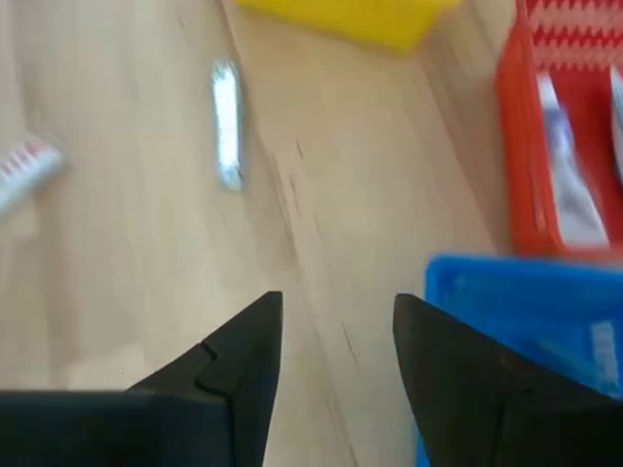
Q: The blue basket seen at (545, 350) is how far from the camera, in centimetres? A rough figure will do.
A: roughly 22cm
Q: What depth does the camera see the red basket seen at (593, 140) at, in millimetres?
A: roughly 263mm
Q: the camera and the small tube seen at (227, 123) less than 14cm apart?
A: no
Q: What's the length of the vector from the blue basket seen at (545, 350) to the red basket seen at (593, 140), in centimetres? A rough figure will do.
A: roughly 14cm
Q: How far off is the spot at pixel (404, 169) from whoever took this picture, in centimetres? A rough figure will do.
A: roughly 26cm
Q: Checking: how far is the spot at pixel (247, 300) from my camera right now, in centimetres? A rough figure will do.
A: roughly 23cm
